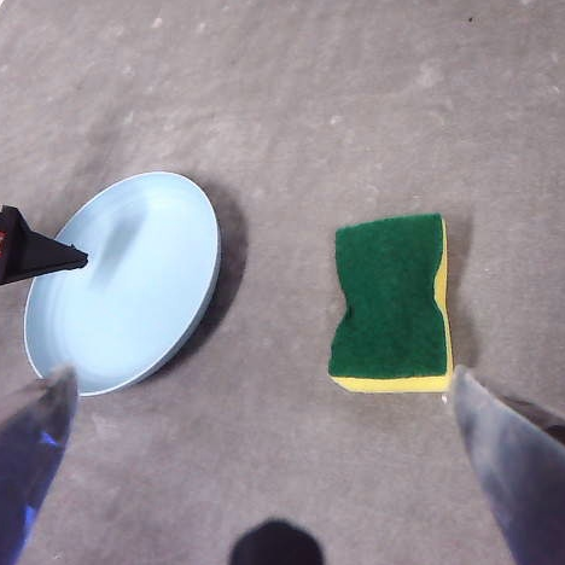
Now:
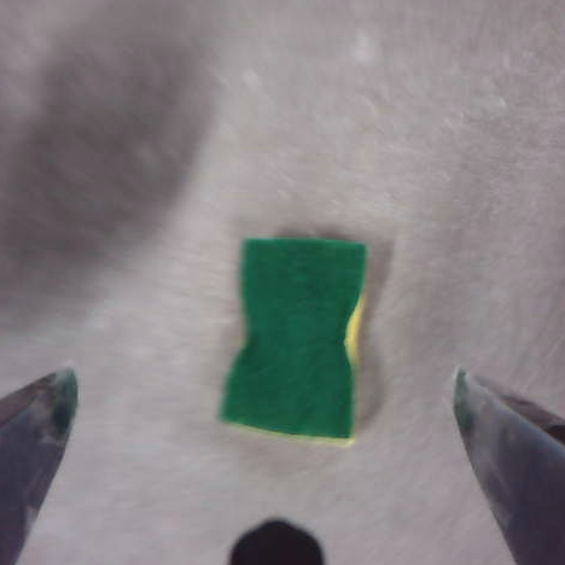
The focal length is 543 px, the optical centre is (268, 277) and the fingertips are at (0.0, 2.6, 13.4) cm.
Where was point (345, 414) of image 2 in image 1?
[440, 351]
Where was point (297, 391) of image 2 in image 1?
[393, 338]
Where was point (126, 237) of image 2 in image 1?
[246, 257]
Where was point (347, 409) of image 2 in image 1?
[441, 347]
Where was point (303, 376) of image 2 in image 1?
[397, 325]
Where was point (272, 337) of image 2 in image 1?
[367, 300]
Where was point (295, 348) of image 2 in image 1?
[387, 306]
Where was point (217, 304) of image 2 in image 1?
[323, 296]
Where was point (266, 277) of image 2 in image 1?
[356, 254]
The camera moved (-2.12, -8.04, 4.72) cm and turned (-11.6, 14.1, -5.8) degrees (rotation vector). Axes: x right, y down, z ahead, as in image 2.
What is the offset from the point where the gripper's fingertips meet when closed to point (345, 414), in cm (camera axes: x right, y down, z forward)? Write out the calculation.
In image 1: (440, 351)
Lens distortion: small
With the camera's turn undone = (440, 351) rotated by (11.6, -14.1, 5.8) degrees = (298, 249)
Parallax in y = 249 − 414 = -165 px
Pixels from centre = 249 − 277 = -28 px
Depth = (focal length × move down − pixels from centre × move ahead) ÷ parallax = (543 × (-8.04) − (-28) × 4.72) ÷ (-165) = (-4365.72 − (-132.16)) ÷ (-165) = -4233.56 ÷ (-165) = 25.7 cm
Right of the camera = (x − centre x) × depth ÷ focal length = (345 − 268) × 25.7 ÷ 543 = 3.6 cm
Down from the camera = (y − centre y) × depth ÷ focal length = (414 − 277) × 25.7 ÷ 543 = 6.5 cm
From the fingertips = (right, down, depth) − fingertips = (3.6, 6.5, 25.7) − (0.0, 2.6, 13.4) = (3.6, 3.9, 12.3) cm
Between the fingers? no
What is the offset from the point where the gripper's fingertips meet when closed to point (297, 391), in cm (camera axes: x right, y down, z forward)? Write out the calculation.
In image 1: (393, 338)
Lens distortion: small
With the camera's turn undone = (393, 338) rotated by (11.6, -14.1, 5.8) degrees = (256, 232)
Parallax in y = 232 − 391 = -159 px
Pixels from centre = 232 − 277 = -45 px
Depth = (focal length × move down − pixels from centre × move ahead) ÷ parallax = (543 × (-8.04) − (-45) × 4.72) ÷ (-159) = (-4365.72 − (-212.4)) ÷ (-159) = -4153.32 ÷ (-159) = 26.1 cm
Right of the camera = (x − centre x) × depth ÷ focal length = (297 − 268) × 26.1 ÷ 543 = 1.4 cm
Down from the camera = (y − centre y) × depth ÷ focal length = (391 − 277) × 26.1 ÷ 543 = 5.5 cm
From the fingertips = (right, down, depth) − fingertips = (1.4, 5.5, 26.1) − (0.0, 2.6, 13.4) = (1.4, 2.9, 12.7) cm
Between the fingers? no
